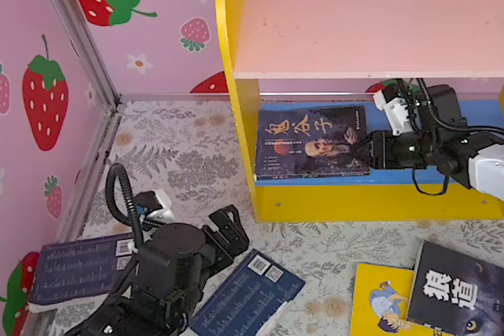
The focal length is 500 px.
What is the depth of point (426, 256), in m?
0.913
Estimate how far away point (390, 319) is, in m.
0.874
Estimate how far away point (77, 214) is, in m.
1.087
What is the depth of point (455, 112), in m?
0.759
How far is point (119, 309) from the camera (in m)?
0.539
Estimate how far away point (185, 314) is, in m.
0.573
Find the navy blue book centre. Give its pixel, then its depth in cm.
(258, 289), 91.9 cm
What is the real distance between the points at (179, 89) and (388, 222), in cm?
63.0
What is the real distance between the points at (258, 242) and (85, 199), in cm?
41.2
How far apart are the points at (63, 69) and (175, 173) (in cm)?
31.9
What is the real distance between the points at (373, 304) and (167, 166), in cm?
54.1
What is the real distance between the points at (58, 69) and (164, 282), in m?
0.723
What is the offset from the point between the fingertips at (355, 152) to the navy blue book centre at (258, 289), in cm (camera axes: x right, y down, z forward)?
-17.7, 25.2, -0.9
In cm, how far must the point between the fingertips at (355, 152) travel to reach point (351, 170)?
4.3
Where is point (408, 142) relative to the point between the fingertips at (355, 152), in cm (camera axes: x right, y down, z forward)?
8.2, -1.7, -10.5
